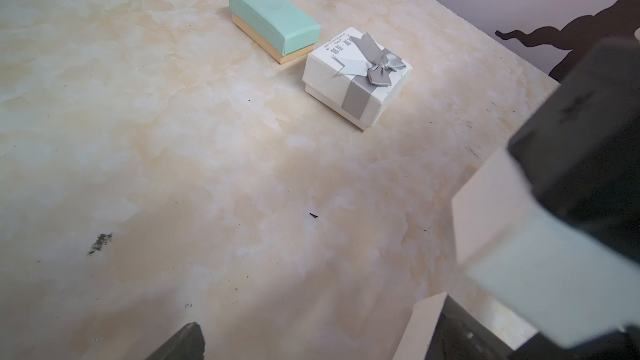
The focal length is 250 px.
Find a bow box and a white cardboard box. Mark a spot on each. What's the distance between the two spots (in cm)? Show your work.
Bow box: at (355, 75), depth ≈ 20.9 cm
White cardboard box: at (326, 84), depth ≈ 21.8 cm
Difference in the image plane ≈ 2.5 cm
Depth difference = 21.8 - 20.9 = 0.9 cm
Total distance = √(difference in the image plane² + depth difference²) = √(2.5² + 0.9²) = 2.7 cm
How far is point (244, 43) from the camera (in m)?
0.253
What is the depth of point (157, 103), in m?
0.191
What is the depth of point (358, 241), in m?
0.177
